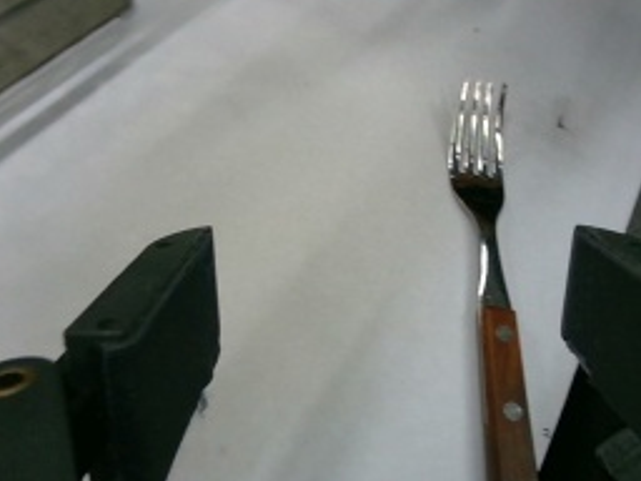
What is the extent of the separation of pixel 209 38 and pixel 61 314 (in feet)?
0.472

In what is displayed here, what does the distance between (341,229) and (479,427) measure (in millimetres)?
87

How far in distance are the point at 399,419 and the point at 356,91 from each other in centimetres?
14.8

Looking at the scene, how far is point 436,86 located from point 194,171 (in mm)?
125

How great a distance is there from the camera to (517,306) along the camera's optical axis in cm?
20.6

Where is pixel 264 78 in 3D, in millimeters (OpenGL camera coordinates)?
(-26, 74, -248)

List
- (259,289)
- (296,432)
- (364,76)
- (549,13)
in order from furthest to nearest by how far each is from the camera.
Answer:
(549,13) > (364,76) > (259,289) > (296,432)

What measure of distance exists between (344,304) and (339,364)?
0.073 ft

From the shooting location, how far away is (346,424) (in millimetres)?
177

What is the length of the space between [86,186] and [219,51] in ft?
0.298

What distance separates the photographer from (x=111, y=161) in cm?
21.6

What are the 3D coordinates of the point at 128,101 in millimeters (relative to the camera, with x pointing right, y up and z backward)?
(-81, 59, -232)

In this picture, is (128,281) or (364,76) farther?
(364,76)

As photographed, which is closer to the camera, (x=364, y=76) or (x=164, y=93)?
(x=164, y=93)

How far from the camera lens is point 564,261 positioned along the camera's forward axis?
21.9cm

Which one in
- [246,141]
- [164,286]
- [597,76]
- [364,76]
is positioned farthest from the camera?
[597,76]

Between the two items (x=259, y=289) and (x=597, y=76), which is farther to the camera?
(x=597, y=76)

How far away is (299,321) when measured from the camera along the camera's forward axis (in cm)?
19.3

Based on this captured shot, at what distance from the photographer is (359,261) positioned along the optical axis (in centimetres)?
20.7

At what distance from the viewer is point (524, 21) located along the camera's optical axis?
295mm

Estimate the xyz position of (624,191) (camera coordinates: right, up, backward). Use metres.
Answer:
(0.140, 0.022, -0.242)

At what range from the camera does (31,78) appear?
23.1 cm

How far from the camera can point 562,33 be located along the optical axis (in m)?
0.295
